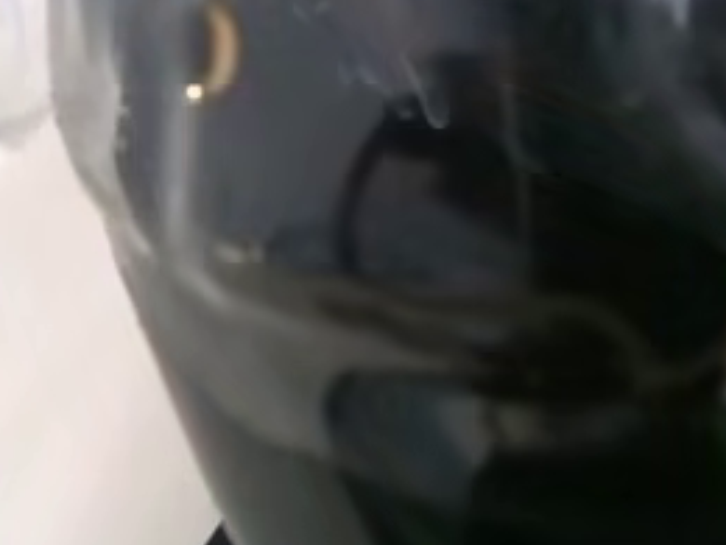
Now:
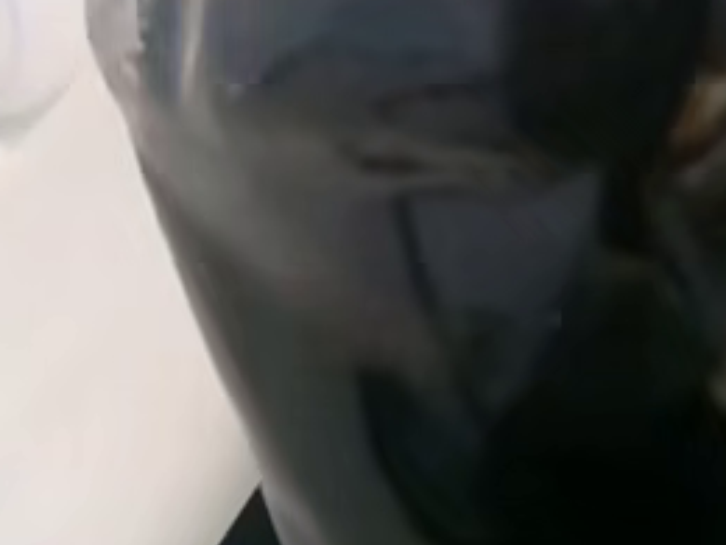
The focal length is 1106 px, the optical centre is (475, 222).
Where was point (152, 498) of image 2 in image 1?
[158, 493]
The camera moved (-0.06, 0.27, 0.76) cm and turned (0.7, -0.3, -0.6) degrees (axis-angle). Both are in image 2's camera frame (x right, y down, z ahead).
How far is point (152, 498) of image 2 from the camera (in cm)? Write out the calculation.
In image 1: (158, 493)
Lens distortion: small
With the camera's turn undone = (158, 493) rotated by (-0.7, 0.3, 0.6) degrees = (160, 504)
Disparity in x = 160 - 152 = 8 px, too small to triangulate
Depth by eye ~ 18.5 cm
